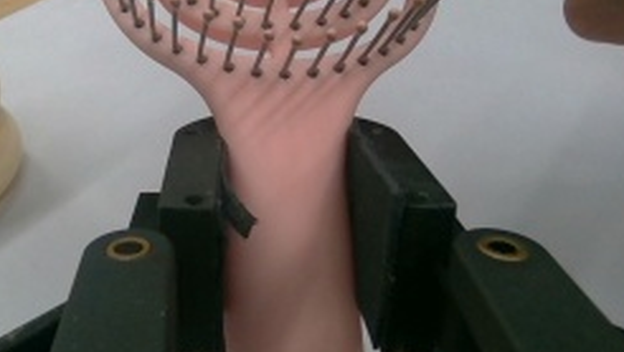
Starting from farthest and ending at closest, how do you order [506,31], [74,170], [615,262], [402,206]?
[506,31], [74,170], [615,262], [402,206]

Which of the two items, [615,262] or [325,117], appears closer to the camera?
[325,117]

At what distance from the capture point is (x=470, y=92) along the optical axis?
12.58 inches

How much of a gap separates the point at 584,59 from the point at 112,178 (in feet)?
0.902

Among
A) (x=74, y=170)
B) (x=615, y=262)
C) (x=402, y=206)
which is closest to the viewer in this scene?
(x=402, y=206)

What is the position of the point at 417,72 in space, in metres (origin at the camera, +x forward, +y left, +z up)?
(0.338, -0.061, 0.062)

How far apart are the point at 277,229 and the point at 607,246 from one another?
0.197m

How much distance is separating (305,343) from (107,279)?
3.2 centimetres

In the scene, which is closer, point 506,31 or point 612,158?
point 612,158

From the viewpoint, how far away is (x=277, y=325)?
0.082 m

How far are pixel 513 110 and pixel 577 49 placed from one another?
3.08 inches

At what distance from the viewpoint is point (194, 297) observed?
73 millimetres

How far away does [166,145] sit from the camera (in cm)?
28.8

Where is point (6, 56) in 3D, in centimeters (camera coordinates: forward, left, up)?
(36.9, 22.2, 8.7)

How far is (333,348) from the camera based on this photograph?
8.4 centimetres

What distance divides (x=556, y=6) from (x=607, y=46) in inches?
2.26

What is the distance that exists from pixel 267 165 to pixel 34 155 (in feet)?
0.805

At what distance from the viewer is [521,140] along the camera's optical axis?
0.287 metres

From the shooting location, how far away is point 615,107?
30.6 cm

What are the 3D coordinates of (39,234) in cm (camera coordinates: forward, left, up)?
(23.9, 12.5, -2.7)

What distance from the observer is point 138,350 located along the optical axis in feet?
0.178

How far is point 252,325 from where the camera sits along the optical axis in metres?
0.083

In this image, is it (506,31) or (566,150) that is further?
(506,31)
